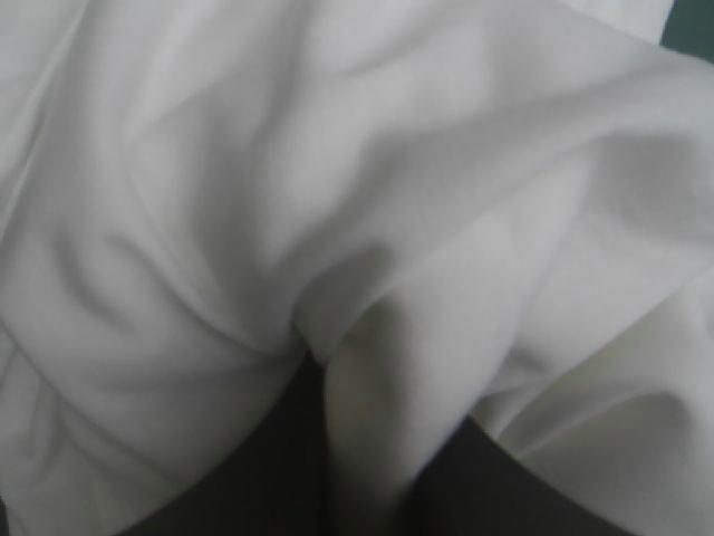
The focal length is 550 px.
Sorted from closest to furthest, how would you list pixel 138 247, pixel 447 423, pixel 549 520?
1. pixel 549 520
2. pixel 447 423
3. pixel 138 247

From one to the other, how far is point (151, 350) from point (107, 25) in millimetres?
75

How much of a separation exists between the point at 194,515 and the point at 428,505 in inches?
1.08

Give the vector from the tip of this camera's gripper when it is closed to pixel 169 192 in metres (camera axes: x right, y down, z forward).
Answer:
(-0.045, -0.044, 0.006)

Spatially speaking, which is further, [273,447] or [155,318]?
[155,318]

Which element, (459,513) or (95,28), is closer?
(459,513)

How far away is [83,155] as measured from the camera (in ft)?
0.410

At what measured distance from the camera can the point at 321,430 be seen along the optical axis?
8.6 centimetres

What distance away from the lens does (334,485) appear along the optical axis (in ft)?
0.301

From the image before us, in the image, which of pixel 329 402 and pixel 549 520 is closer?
pixel 549 520

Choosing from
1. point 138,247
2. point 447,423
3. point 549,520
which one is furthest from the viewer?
point 138,247

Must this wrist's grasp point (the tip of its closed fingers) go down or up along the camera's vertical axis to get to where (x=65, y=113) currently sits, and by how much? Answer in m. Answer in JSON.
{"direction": "up", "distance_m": 0.061}

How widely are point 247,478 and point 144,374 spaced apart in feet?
0.226

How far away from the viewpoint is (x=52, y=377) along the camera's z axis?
128mm

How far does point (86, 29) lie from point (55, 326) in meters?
0.068

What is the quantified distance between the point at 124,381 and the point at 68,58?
0.249 feet

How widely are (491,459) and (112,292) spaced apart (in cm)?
9.1

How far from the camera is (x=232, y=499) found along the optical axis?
0.066 metres

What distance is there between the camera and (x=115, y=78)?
0.128m

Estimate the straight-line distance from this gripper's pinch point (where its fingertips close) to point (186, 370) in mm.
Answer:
42

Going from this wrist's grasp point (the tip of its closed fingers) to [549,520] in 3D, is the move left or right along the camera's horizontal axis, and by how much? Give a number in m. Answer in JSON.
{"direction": "right", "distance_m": 0.020}

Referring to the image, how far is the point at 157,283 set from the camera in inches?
4.98

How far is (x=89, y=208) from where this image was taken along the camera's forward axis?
0.408ft

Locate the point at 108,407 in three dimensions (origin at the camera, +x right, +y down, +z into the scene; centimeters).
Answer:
(-5.8, 3.9, 13.1)

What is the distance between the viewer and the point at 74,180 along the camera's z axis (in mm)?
125

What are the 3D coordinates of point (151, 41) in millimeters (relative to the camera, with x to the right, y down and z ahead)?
(-48, -46, 129)

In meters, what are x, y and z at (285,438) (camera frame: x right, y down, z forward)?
(-0.011, 0.029, 0.083)
